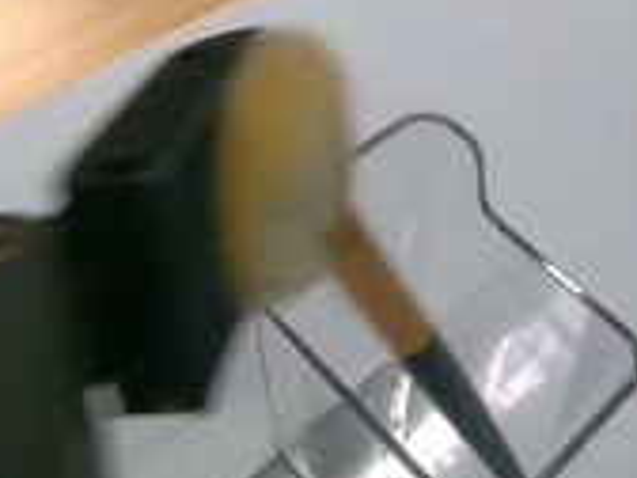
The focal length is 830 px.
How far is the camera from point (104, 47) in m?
0.338

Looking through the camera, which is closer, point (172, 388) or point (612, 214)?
point (172, 388)

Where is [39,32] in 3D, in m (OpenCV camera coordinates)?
(-0.108, -0.082, 0.343)

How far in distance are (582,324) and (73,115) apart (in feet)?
0.661

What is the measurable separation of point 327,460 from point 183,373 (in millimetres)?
139

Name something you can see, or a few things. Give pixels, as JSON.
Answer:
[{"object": "clear holder", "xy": [551, 343]}]

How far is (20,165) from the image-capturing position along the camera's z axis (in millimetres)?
280

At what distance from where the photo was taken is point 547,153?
0.277m

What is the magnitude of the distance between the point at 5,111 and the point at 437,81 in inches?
6.18

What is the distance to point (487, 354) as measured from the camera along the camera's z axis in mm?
177

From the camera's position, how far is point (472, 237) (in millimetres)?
162

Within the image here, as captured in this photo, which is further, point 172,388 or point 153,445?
point 153,445

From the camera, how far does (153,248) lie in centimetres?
8.2

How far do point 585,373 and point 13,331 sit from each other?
0.367 feet

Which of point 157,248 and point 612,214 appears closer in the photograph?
point 157,248

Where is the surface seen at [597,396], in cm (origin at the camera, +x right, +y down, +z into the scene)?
(5.3, 3.0, 15.3)

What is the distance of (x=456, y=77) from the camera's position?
298mm

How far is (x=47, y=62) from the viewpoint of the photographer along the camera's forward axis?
1.091ft
